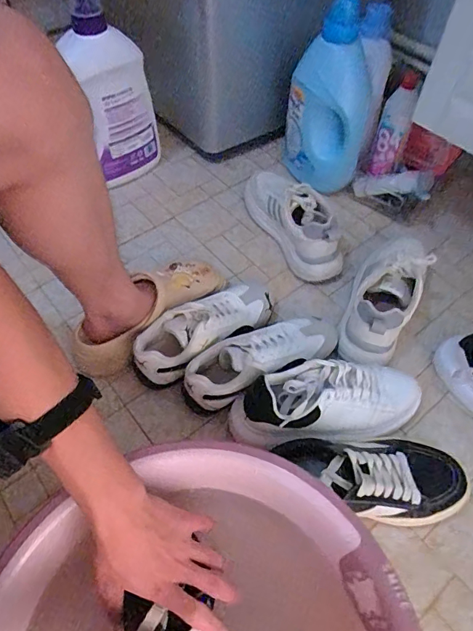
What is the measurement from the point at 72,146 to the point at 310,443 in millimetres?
437

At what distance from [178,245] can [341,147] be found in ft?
1.321

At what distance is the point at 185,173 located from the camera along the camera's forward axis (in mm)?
1006

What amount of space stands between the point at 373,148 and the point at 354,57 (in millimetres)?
170

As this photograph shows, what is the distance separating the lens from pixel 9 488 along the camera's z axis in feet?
1.933

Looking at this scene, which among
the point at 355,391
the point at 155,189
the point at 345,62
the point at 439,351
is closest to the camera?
the point at 355,391

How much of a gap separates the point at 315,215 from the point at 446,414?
39.9cm

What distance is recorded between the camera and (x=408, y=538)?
0.568 meters

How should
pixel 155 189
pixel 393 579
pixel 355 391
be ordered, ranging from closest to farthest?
pixel 393 579, pixel 355 391, pixel 155 189

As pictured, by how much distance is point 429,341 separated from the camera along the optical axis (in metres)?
0.753

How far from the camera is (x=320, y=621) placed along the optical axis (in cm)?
50.9

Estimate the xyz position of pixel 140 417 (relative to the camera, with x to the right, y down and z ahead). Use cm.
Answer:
(-14.6, 15.6, 65.9)

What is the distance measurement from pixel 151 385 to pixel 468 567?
49.2 centimetres

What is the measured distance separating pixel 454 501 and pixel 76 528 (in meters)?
0.446

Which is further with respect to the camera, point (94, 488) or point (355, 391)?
point (355, 391)

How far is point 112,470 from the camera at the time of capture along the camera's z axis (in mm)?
375

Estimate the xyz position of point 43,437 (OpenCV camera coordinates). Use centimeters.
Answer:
(-15.3, 9.6, 34.0)

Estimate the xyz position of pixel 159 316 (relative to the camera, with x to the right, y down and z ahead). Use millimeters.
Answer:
(-120, 1, 670)

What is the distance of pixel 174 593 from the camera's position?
1.371ft

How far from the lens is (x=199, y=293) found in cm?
71.2

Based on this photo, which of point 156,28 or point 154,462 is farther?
point 156,28

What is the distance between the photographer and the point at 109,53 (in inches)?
32.28

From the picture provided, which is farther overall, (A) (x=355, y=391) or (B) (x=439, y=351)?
(B) (x=439, y=351)
